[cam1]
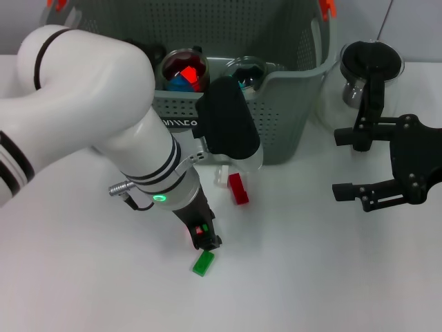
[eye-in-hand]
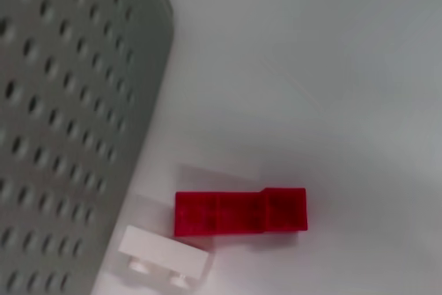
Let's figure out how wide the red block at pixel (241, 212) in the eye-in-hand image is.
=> The real-world width of the red block at pixel (241, 212) in the eye-in-hand image is close to 1.5 cm.
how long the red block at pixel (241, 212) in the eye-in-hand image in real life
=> At its longest, the red block at pixel (241, 212) in the eye-in-hand image measures roughly 4.7 cm.
